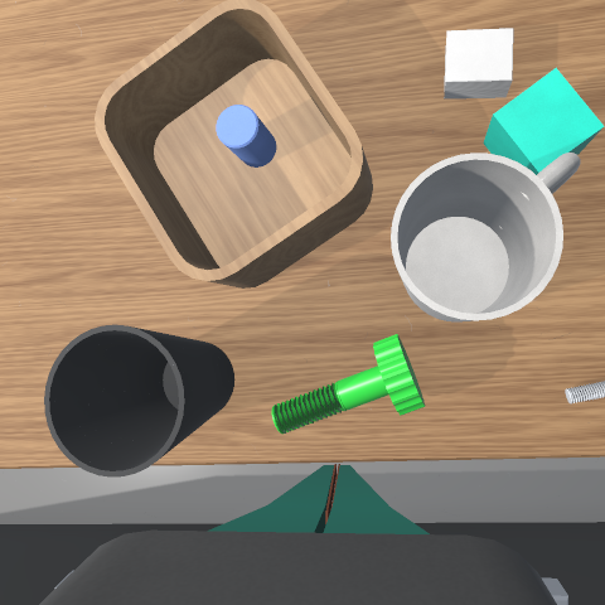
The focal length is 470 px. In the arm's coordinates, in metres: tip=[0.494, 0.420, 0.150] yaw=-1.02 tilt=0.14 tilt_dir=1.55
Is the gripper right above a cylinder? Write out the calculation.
Cylinder: pixel (246, 135)
Spot straight below the gripper: (379, 396)
Error right in the image ≈ -0.082 m
Error up in the image ≈ 0.167 m
Image right, in the arm's axes = (cos(yaw), sin(yaw)) = (cos(-1.02), sin(-1.02)) = (0.523, -0.852)
Image up, in the arm's axes = (-sin(yaw), cos(yaw)) = (0.852, 0.523)
Move = error right * image right + error up * image up = -0.082 * (0.523, -0.852) + 0.167 * (0.852, 0.523) = (0.099, 0.157) m
Goal = tip + move = (0.494, 0.420) + (0.099, 0.157) = (0.593, 0.577) m
Length of the move = sqrt(0.099^2 + 0.157^2) = 0.186 m
Lined up (within 0.02 m)? 0.186 >= 0.02, so no
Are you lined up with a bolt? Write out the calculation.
Bolt: pixel (357, 390)
Spot straight below the gripper: (379, 396)
Error right in the image ≈ -0.011 m
Error up in the image ≈ 0.009 m
Image right, in the arm's axes = (cos(yaw), sin(yaw)) = (cos(-1.02), sin(-1.02)) = (0.523, -0.852)
Image up, in the arm's axes = (-sin(yaw), cos(yaw)) = (0.852, 0.523)
Move = error right * image right + error up * image up = -0.011 * (0.523, -0.852) + 0.009 * (0.852, 0.523) = (0.002, 0.014) m
Goal = tip + move = (0.494, 0.420) + (0.002, 0.014) = (0.496, 0.434) m
Length of the move = sqrt(0.002^2 + 0.014^2) = 0.014 m
Lined up (within 0.02 m)? 0.014 < 0.02, so yes
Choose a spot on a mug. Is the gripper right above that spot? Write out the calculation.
Mug: pixel (479, 235)
Spot straight below the gripper: (379, 396)
Error right in the image ≈ 0.066 m
Error up in the image ≈ 0.109 m
Image right, in the arm's axes = (cos(yaw), sin(yaw)) = (cos(-1.02), sin(-1.02)) = (0.523, -0.852)
Image up, in the arm's axes = (-sin(yaw), cos(yaw)) = (0.852, 0.523)
Move = error right * image right + error up * image up = 0.066 * (0.523, -0.852) + 0.109 * (0.852, 0.523) = (0.127, 0.001) m
Goal = tip + move = (0.494, 0.420) + (0.127, 0.001) = (0.621, 0.421) m
Length of the move = sqrt(0.127^2 + 0.001^2) = 0.127 m
Lined up (within 0.02 m)? 0.127 >= 0.02, so no
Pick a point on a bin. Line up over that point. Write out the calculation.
Bin: pixel (209, 180)
Spot straight below the gripper: (379, 396)
Error right in the image ≈ -0.123 m
Error up in the image ≈ 0.151 m
Image right, in the arm's axes = (cos(yaw), sin(yaw)) = (cos(-1.02), sin(-1.02)) = (0.523, -0.852)
Image up, in the arm's axes = (-sin(yaw), cos(yaw)) = (0.852, 0.523)
Move = error right * image right + error up * image up = -0.123 * (0.523, -0.852) + 0.151 * (0.852, 0.523) = (0.064, 0.184) m
Goal = tip + move = (0.494, 0.420) + (0.064, 0.184) = (0.558, 0.604) m
Length of the move = sqrt(0.064^2 + 0.184^2) = 0.195 m
Lined up before moving (within 0.02 m)? 0.195 >= 0.02, so no
